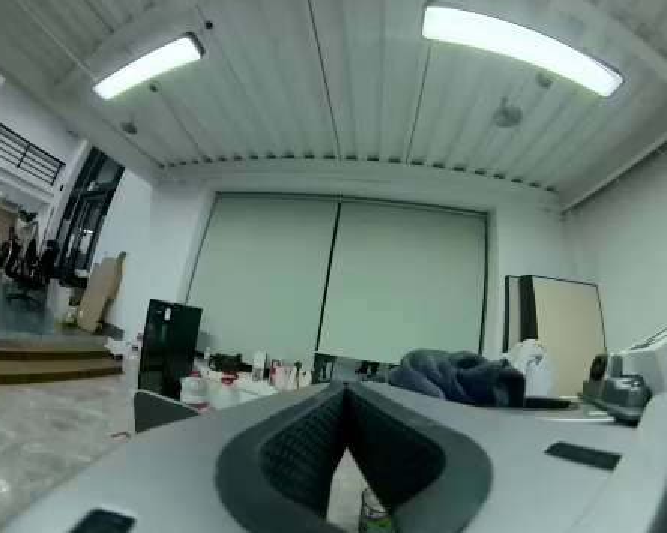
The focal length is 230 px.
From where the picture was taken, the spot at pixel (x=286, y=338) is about 7.9 ft away.
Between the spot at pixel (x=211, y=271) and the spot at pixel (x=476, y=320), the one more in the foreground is the spot at pixel (x=476, y=320).
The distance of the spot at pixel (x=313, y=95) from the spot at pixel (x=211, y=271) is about 7.5 ft.
